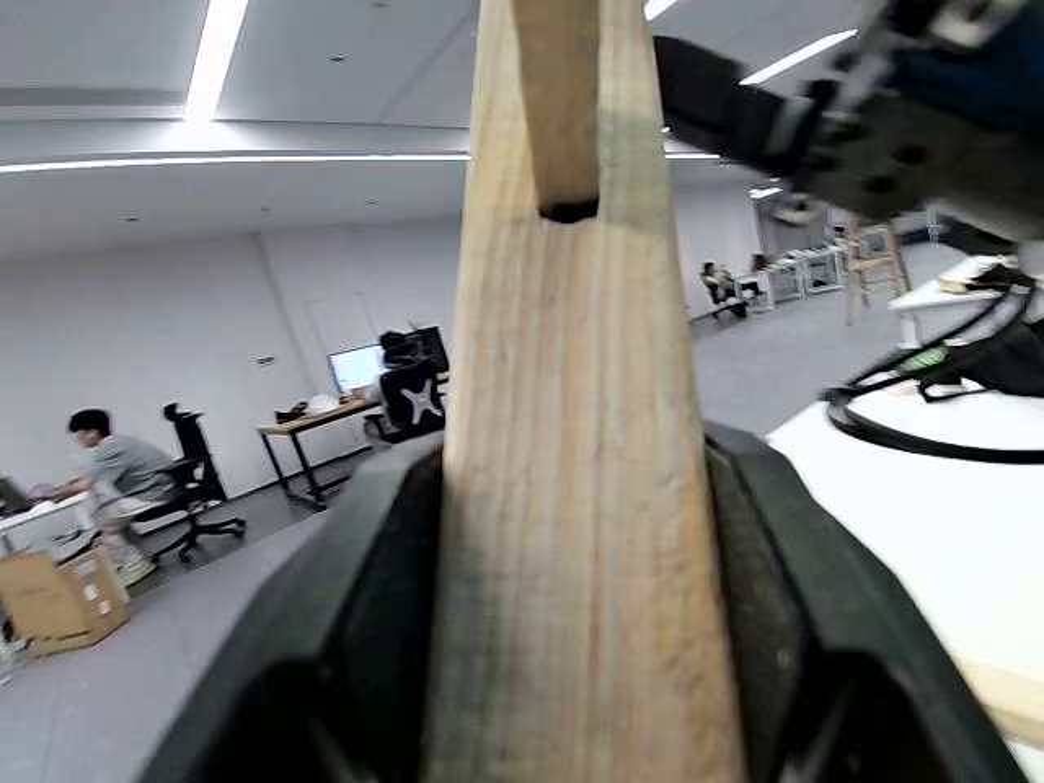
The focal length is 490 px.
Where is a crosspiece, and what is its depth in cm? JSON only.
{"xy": [555, 84], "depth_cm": 8.3}
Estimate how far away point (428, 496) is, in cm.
7.4
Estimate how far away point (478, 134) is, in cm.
10.4
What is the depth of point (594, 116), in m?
0.086
